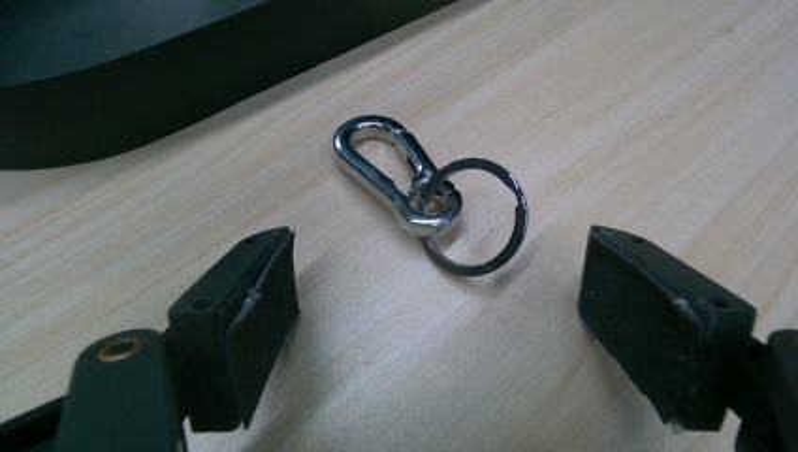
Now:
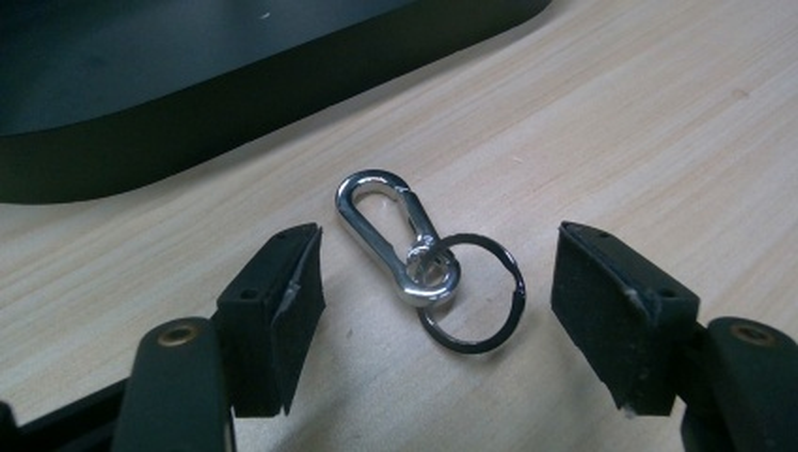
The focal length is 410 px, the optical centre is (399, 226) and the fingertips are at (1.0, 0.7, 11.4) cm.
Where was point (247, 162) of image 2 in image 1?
[243, 119]
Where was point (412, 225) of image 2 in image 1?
[411, 164]
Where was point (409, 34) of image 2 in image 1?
out of view
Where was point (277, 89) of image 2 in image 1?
[268, 42]
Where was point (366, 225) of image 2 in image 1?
[365, 164]
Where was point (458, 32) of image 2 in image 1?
out of view
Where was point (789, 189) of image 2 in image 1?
[778, 112]
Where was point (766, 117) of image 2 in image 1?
[752, 49]
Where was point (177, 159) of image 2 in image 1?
[172, 117]
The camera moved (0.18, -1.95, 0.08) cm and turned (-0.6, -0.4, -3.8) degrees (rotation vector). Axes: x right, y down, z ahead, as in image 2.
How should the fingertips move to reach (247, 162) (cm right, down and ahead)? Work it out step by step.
Match in image 1: (243, 119)
Lens distortion: small
With the camera's turn undone = (243, 119) rotated by (0.6, 0.4, 3.8) degrees = (253, 105)
Disparity in y = 105 − 162 = -57 px
Pixels from centre = 105 − 226 = -121 px
Depth = (focal length × move down − pixels from centre × move ahead) ÷ disparity = (410 × (-1.95) − (-121) × 0.08) ÷ (-57) = (-799.5 − (-9.68)) ÷ (-57) = -789.82 ÷ (-57) = 13.9 cm
Right of the camera = (x − centre x) × depth ÷ focal length = (247 − 399) × 13.9 ÷ 410 = -5.2 cm
Down from the camera = (y − centre y) × depth ÷ focal length = (162 − 226) × 13.9 ÷ 410 = -2.2 cm
From the fingertips = (right, down, depth) − fingertips = (-5.2, -2.2, 13.9) − (1.0, 0.7, 11.4) = (-6.2, -2.9, 2.5) cm
Would the fingertips close on that exact spot? no
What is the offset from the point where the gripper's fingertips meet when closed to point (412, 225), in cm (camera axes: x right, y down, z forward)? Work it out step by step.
Match in image 1: (411, 164)
Lens distortion: small
With the camera's turn undone = (411, 164) rotated by (0.6, 0.4, 3.8) degrees = (418, 161)
Disparity in y = 161 − 225 = -64 px
Pixels from centre = 161 − 226 = -65 px
Depth = (focal length × move down − pixels from centre × move ahead) ÷ disparity = (410 × (-1.95) − (-65) × 0.08) ÷ (-64) = (-799.5 − (-5.2)) ÷ (-64) = -794.3 ÷ (-64) = 12.4 cm
Right of the camera = (x − centre x) × depth ÷ focal length = (412 − 399) × 12.4 ÷ 410 = 0.4 cm
Down from the camera = (y − centre y) × depth ÷ focal length = (225 − 226) × 12.4 ÷ 410 = 0.0 cm
From the fingertips = (right, down, depth) − fingertips = (0.4, 0.0, 12.4) − (1.0, 0.7, 11.4) = (-0.6, -0.7, 1.0) cm
Would the fingertips close on that exact spot? maybe
